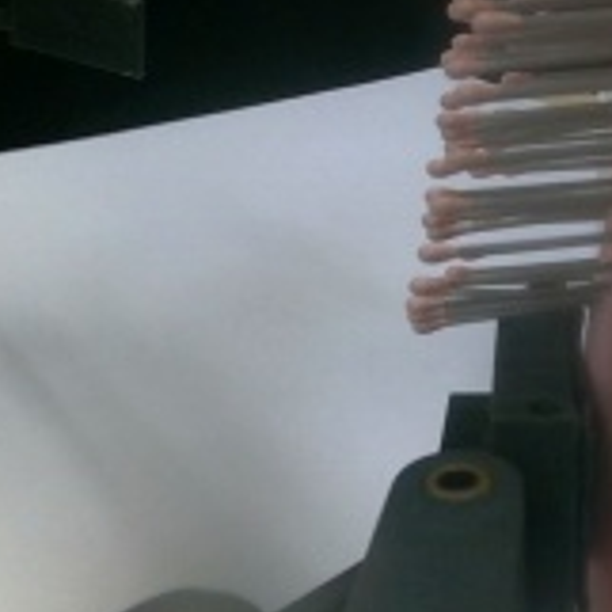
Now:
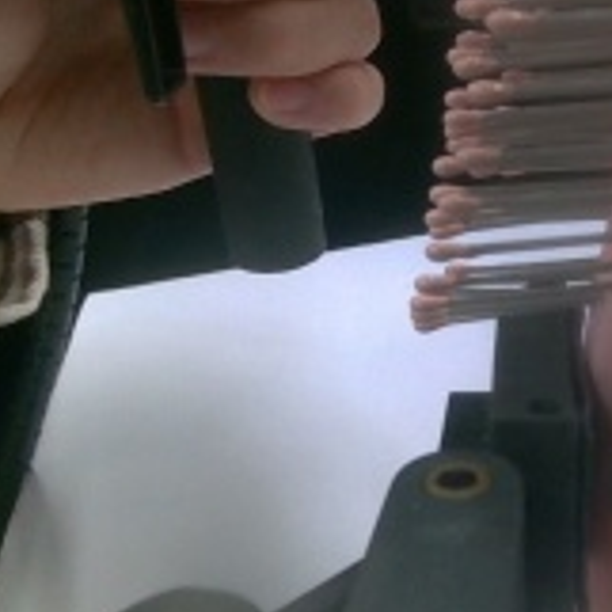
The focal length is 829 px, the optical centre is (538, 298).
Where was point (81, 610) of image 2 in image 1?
out of view
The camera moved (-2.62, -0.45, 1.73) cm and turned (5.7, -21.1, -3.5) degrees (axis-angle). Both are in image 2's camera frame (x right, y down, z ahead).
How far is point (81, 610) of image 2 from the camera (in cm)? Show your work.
Same point in image 1: out of view, so can't triangulate
Depth ≈ 25.9 cm
